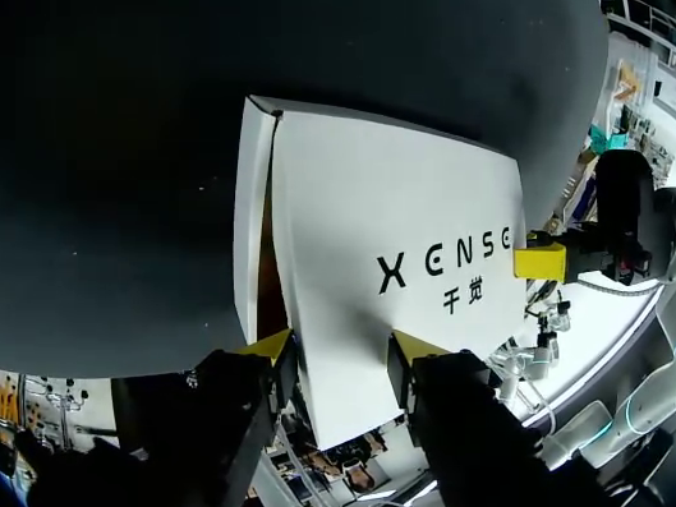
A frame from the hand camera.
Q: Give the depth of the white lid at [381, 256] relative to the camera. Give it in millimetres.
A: approximately 117 millimeters
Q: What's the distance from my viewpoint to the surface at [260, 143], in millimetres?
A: approximately 88 millimeters
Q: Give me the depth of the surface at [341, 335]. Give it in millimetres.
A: approximately 112 millimeters
